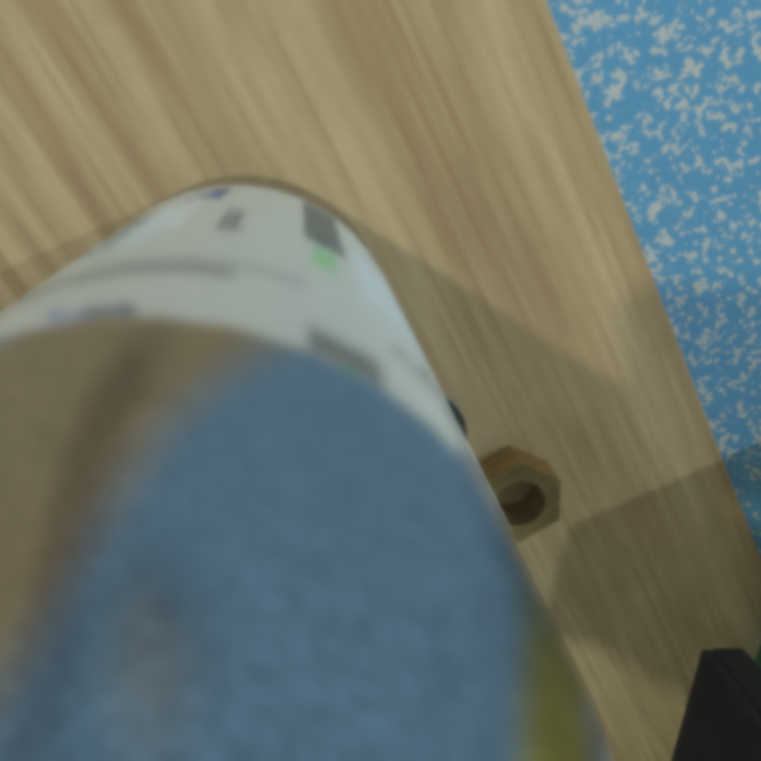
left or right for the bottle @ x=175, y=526 left
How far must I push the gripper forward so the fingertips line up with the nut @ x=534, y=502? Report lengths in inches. 0.7
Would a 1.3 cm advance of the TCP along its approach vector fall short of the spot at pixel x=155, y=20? yes
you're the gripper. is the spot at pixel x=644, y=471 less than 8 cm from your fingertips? yes
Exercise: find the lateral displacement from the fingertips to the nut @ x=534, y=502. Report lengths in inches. 1.2 right
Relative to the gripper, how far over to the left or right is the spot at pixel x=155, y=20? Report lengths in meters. 0.028 left
